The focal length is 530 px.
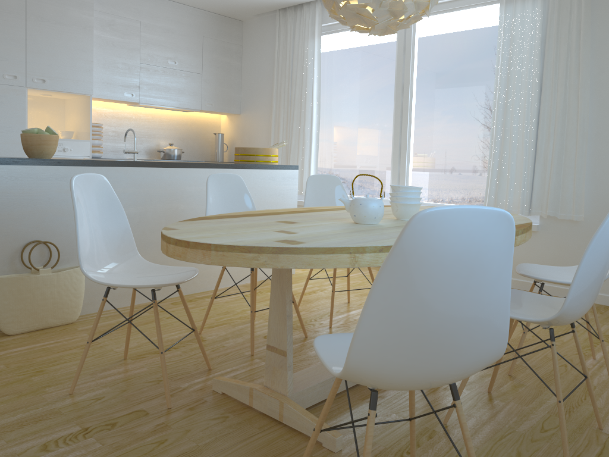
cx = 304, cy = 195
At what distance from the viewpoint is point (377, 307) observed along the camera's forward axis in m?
1.14

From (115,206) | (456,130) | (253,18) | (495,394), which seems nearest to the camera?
(495,394)

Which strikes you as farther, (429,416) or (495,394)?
(495,394)

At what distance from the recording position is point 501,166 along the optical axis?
4.27m

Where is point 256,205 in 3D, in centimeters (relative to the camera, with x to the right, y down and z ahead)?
(-38, 8, 422)

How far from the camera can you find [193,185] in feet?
12.4

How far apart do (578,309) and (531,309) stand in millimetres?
259

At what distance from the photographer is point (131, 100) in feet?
18.1

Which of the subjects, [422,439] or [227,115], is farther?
[227,115]

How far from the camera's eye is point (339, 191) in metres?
3.66

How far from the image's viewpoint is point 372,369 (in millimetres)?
1189

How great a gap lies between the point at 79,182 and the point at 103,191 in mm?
164

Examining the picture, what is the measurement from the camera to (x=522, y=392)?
91.3 inches

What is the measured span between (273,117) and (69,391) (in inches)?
171

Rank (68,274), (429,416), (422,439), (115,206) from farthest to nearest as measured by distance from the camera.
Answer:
(68,274), (115,206), (429,416), (422,439)

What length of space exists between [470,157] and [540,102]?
77cm

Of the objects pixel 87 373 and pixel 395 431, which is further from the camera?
pixel 87 373

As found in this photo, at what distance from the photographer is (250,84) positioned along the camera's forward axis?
6485 millimetres

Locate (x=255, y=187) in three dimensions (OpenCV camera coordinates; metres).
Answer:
(-0.39, -0.06, 4.20)

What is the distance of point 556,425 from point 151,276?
177 centimetres

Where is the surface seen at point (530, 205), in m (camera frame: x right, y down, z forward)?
(1.79, 0.08, 4.15)

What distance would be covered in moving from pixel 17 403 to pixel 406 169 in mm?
3840

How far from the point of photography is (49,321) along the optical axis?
9.67 feet
